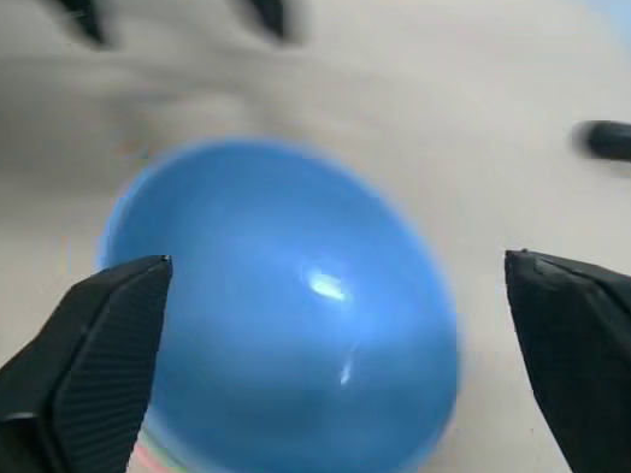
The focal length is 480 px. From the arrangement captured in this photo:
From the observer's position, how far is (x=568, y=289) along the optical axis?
0.077 m

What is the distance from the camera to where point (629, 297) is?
72mm

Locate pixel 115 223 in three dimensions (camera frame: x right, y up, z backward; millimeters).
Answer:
(-71, 5, -165)

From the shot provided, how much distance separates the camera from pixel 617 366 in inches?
2.65

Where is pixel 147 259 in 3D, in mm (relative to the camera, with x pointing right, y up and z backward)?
(-35, -5, -97)

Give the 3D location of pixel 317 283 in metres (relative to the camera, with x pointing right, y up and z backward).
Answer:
(0.001, -0.022, -0.232)

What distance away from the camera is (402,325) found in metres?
0.217

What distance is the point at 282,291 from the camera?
0.744 ft

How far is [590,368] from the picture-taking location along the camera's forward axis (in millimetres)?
73

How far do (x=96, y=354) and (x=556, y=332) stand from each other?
73 millimetres

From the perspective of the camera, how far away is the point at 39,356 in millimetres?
62

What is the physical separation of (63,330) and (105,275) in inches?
0.71

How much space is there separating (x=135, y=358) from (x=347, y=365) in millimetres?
149

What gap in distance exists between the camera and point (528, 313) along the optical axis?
3.58 inches

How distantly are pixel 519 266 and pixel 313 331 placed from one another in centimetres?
13.9

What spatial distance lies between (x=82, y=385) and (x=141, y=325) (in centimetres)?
2.1

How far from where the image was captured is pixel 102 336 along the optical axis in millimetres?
68

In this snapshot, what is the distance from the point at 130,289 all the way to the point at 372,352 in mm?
156
